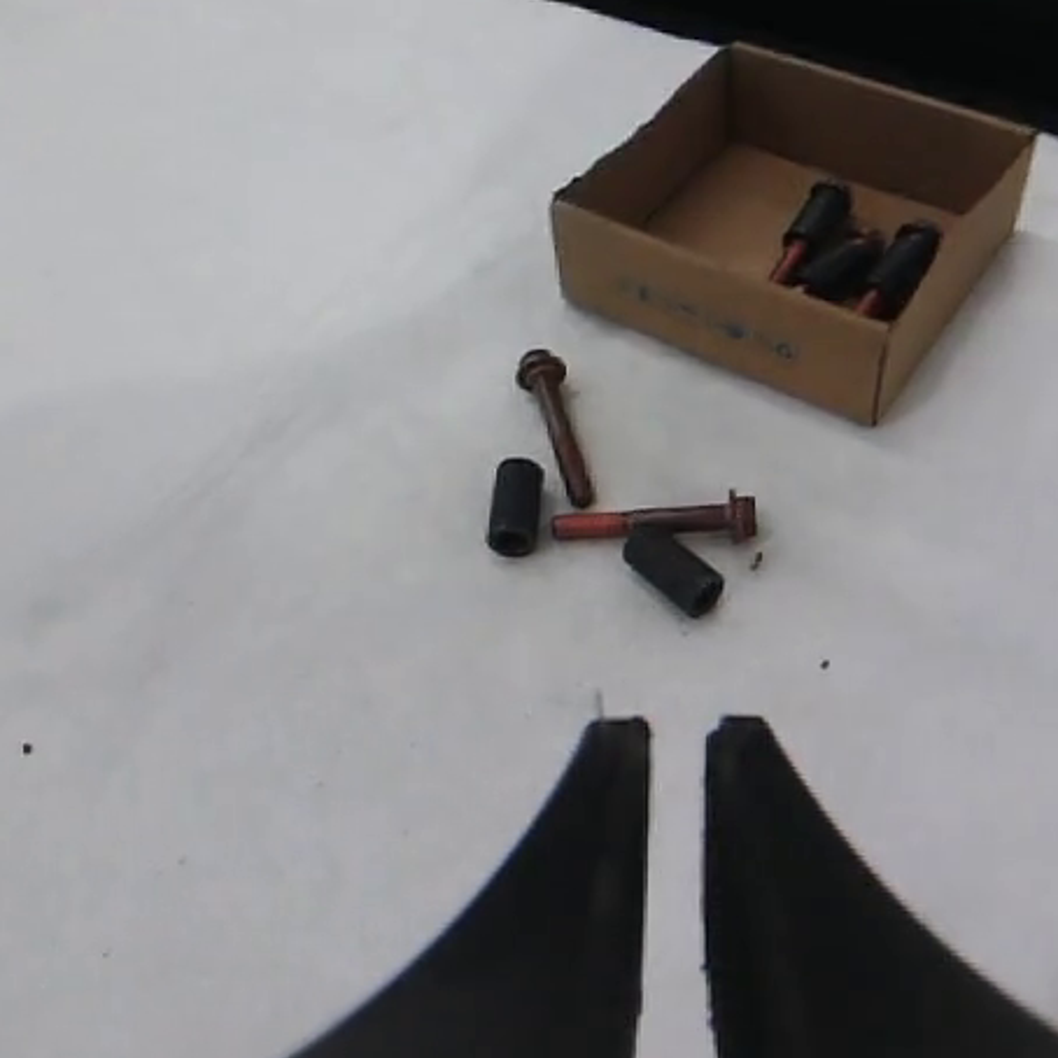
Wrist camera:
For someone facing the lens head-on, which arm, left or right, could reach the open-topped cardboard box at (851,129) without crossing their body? left
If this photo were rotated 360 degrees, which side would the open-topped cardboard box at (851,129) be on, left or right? right
